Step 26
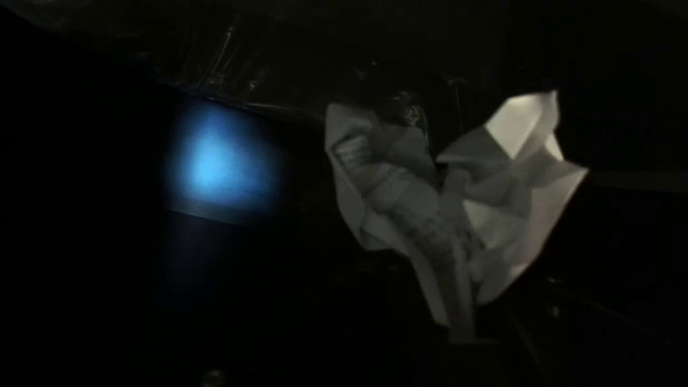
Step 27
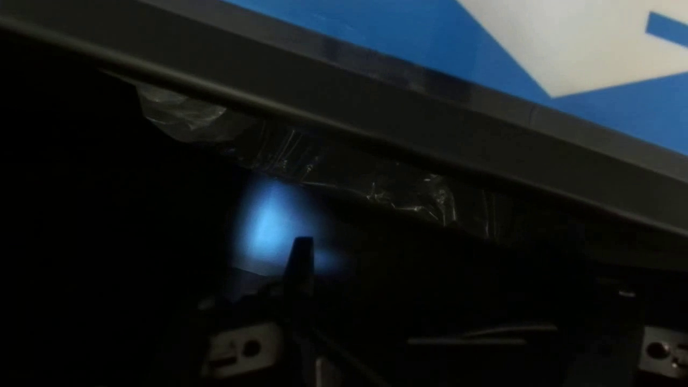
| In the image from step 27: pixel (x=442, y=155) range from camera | 11.0 cm |
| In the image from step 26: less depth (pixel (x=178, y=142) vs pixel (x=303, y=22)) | Pixel (x=303, y=22) |
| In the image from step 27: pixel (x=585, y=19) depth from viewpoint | 11.4 cm |
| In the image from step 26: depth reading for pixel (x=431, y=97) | 43.8 cm |
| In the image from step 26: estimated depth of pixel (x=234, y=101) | 39.8 cm |
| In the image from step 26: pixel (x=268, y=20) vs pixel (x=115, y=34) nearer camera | Pixel (x=115, y=34) |
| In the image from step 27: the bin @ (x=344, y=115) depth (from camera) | 10.7 cm |
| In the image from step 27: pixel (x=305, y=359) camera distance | 9.5 cm |
